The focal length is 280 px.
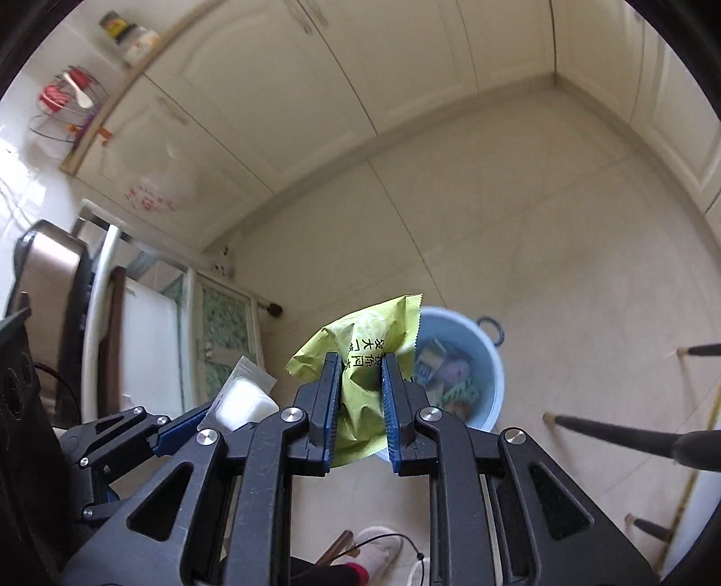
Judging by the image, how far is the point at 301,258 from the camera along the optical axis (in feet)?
2.924

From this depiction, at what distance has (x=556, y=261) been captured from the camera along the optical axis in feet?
1.925

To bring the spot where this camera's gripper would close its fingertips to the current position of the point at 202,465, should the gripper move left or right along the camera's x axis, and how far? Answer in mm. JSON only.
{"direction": "left", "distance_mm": 41}

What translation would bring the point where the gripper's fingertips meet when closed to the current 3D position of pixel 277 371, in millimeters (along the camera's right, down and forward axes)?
(-242, 208, 664)

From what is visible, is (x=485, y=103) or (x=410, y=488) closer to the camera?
(x=410, y=488)

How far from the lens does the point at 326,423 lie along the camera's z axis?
7.9 cm

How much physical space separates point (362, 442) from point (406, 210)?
0.770 m

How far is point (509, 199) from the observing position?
2.256 feet

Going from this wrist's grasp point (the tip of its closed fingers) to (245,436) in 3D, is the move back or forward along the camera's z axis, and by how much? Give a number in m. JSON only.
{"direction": "back", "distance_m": 0.057}

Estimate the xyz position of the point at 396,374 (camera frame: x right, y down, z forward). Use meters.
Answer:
(0.015, 0.032, 0.104)

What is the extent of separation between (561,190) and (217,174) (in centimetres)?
108.9

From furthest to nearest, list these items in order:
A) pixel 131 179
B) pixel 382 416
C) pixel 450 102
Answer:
1. pixel 450 102
2. pixel 131 179
3. pixel 382 416

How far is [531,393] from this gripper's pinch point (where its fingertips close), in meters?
0.596

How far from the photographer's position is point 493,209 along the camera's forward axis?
2.288ft

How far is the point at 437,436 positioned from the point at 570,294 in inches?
27.62

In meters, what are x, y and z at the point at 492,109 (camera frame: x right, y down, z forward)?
(0.519, -0.698, 0.809)

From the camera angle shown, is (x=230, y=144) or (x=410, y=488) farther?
(x=230, y=144)

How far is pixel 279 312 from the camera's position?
0.852 m

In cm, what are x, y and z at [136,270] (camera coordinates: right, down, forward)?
(-51.3, -4.7, 49.5)

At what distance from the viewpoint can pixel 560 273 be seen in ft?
1.883

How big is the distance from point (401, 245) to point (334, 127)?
0.442 metres

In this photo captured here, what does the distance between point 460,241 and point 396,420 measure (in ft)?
2.317

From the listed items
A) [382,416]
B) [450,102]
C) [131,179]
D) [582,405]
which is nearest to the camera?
[382,416]

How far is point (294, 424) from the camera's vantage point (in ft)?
0.245

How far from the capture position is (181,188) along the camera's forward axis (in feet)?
2.488

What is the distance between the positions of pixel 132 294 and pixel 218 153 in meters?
0.522

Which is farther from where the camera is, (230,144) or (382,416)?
(230,144)
